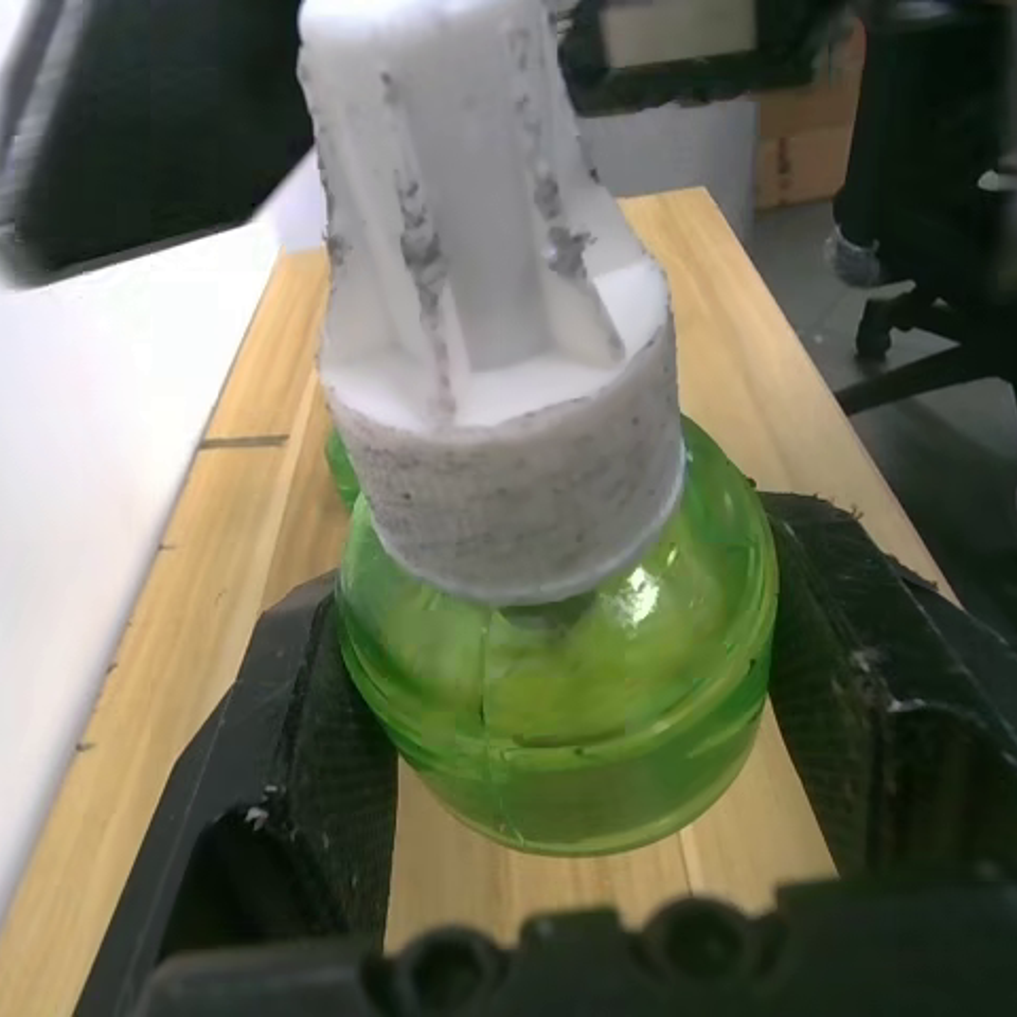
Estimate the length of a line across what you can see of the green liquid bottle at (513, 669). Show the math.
Actual size ≈ 3.7 cm
Edges: (370, 703), (774, 608)
Size in pixels = √((774 - 370)² + (703 - 608)²) = 415 px
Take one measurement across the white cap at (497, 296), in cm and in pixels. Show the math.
Actual size ≈ 2.4 cm
Edges: (329, 308), (665, 286)
Size in pixels = √((665 - 329)² + (308 - 286)²) = 337 px
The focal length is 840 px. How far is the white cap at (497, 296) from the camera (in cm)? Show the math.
Distance = focal length · actual size / size in pixels = 840 · 2.4 / 337 = 6.0 cm
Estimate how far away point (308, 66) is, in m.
0.055
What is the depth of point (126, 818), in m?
0.260
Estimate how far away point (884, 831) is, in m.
0.066
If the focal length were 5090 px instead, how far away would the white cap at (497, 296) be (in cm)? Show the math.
Distance = focal length · actual size / size in pixels = 5090 · 2.4 / 337 = 36.2 cm
